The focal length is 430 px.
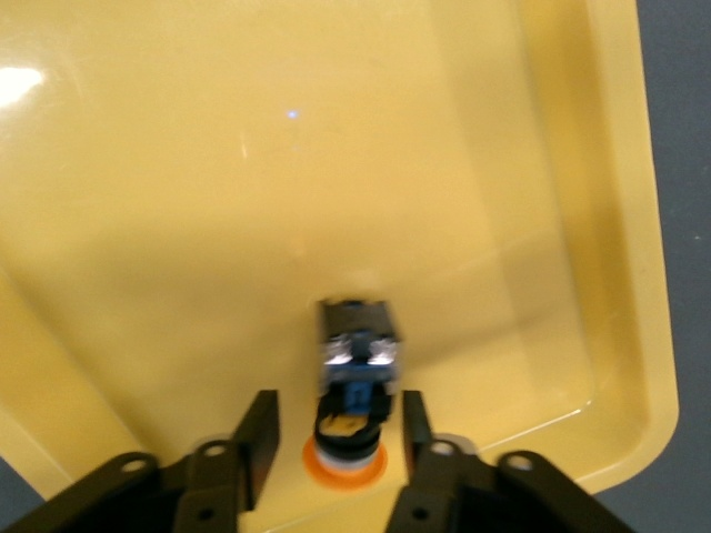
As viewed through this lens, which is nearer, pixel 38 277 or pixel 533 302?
pixel 38 277

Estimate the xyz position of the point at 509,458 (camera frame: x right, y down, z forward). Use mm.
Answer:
(38, 48, 109)

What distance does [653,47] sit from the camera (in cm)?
16.7

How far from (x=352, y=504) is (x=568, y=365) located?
0.13 m

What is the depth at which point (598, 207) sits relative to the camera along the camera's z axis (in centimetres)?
17.3

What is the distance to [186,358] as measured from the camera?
0.19m

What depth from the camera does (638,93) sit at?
0.485 ft

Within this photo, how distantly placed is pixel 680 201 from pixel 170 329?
0.23m

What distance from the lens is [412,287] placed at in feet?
0.62

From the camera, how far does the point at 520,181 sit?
17.9 cm

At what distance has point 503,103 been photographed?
0.17 meters

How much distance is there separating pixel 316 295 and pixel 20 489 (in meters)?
0.17

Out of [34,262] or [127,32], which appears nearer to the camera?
[127,32]

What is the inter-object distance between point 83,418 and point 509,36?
0.750 ft

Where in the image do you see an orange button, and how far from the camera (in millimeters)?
(356, 361), 156 millimeters

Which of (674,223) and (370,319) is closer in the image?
(370,319)

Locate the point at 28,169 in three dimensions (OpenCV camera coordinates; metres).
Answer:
(-0.118, -0.035, 0.153)

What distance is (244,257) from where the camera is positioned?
0.17 m
